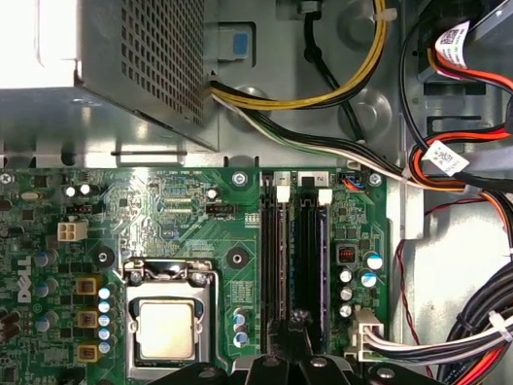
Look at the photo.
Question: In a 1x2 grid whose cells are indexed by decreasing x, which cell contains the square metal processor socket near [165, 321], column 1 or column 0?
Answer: column 1

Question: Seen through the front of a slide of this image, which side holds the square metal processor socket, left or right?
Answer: left

